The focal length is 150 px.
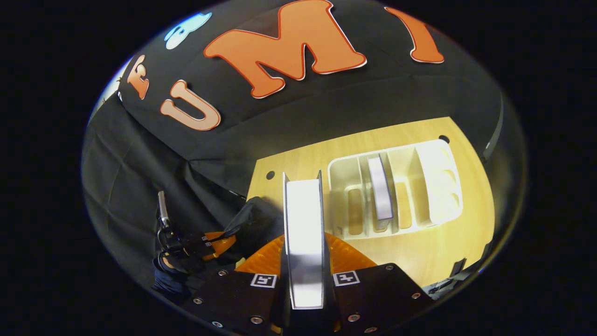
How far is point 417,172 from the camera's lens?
0.33m

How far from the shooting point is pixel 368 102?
426 millimetres

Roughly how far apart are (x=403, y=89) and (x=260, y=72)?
0.46 meters

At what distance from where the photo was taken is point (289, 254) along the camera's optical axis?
0.11m

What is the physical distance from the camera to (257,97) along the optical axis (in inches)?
16.56

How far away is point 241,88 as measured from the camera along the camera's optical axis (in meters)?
0.38

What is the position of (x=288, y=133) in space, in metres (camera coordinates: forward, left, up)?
(0.624, 0.047, 0.189)

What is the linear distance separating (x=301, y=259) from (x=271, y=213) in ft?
1.55

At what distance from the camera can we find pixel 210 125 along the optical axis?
1.760 feet

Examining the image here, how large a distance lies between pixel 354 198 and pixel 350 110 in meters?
0.35

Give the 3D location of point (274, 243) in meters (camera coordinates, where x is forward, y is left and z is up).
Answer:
(0.121, 0.023, -0.074)

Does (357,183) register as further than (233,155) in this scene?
No

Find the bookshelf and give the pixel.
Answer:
(429, 177)

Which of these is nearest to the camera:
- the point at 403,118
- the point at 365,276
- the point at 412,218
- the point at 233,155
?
the point at 365,276

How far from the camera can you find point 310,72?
0.33 metres

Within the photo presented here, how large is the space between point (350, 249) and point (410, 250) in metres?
0.43

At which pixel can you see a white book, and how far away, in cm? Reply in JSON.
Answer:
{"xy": [303, 233], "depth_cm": 11.9}

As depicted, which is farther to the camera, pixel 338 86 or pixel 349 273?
pixel 338 86

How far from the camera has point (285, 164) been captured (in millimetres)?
744

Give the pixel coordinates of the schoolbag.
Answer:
(261, 217)
